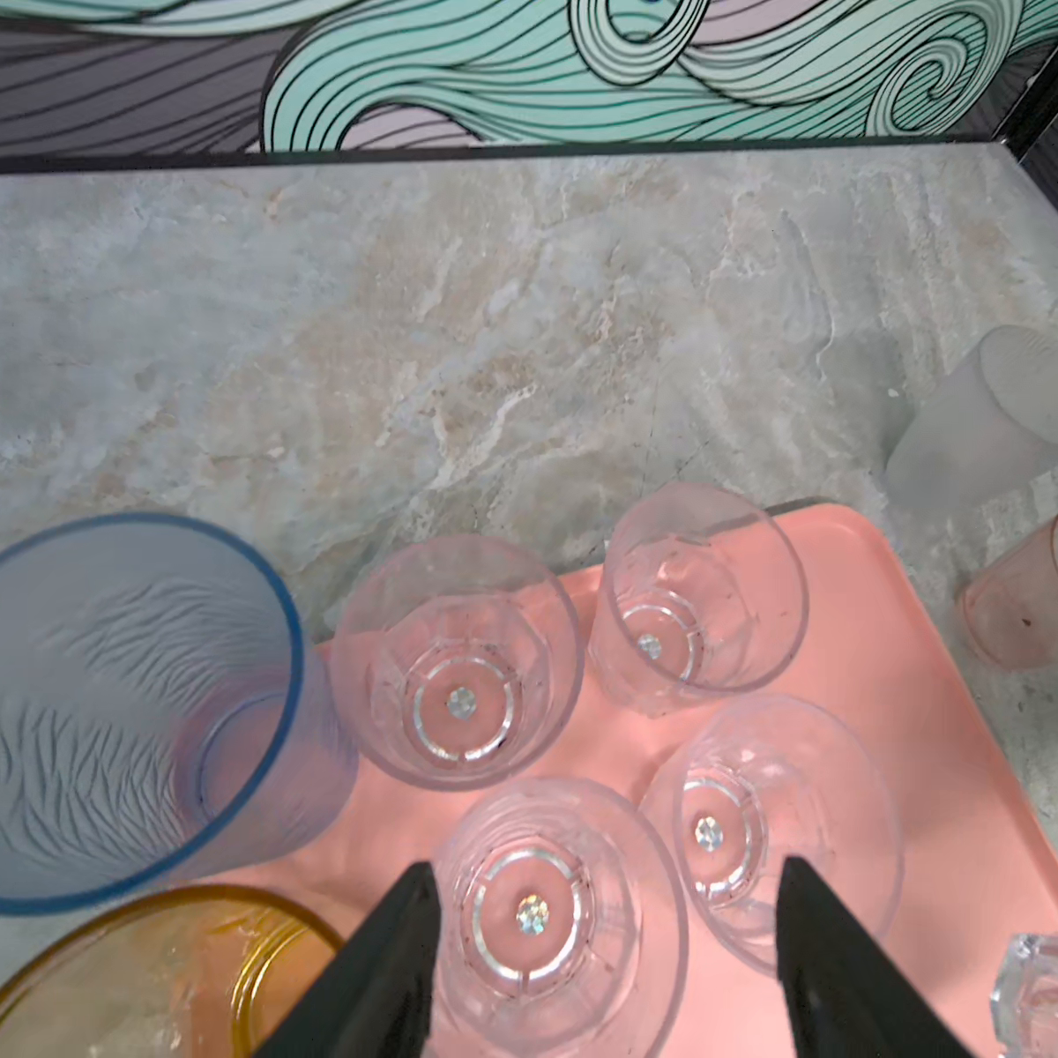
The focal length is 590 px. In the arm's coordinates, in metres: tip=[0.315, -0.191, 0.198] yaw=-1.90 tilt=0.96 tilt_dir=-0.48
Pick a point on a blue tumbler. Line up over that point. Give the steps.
Blue tumbler: pixel (85, 715)
Where the gripper would land: (522, 871)
Gap right in the image ≈ -0.139 m
Gap up in the image ≈ 0.040 m
Image right, in the arm's axes = (cos(yaw), sin(yaw)) = (cos(-1.90), sin(-1.90)) = (-0.323, -0.946)
Image up, in the arm's axes = (-sin(yaw), cos(yaw)) = (0.946, -0.323)
Move = gap right × image right + gap up × image up = -0.139 × (-0.323, -0.946) + 0.040 × (0.946, -0.323) = (0.083, 0.119) m
New position = tip + move = (0.315, -0.191) + (0.083, 0.119) = (0.398, -0.072) m
Distance to move = √(0.083² + 0.119²) = 0.145 m
Already lined up (within 0.02 m)? 0.145 ≥ 0.02, so no
